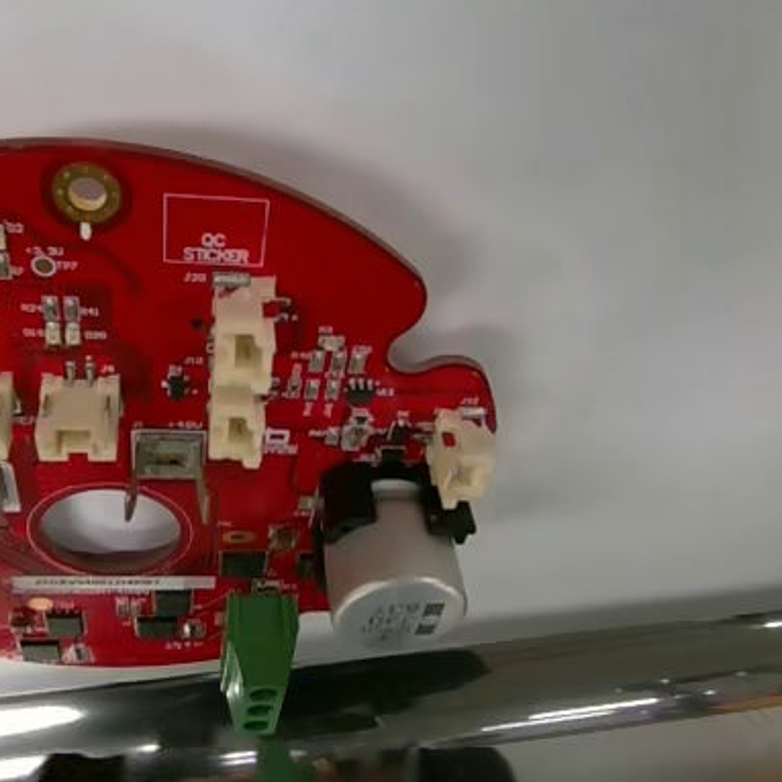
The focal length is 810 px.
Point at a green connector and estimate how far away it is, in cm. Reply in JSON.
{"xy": [260, 640], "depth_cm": 11.2}
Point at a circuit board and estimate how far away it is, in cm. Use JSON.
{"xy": [101, 309], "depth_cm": 7.8}
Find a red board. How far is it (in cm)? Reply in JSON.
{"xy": [145, 290], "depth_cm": 7.7}
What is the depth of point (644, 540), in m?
0.122
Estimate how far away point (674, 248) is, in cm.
9.4
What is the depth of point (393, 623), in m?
0.092
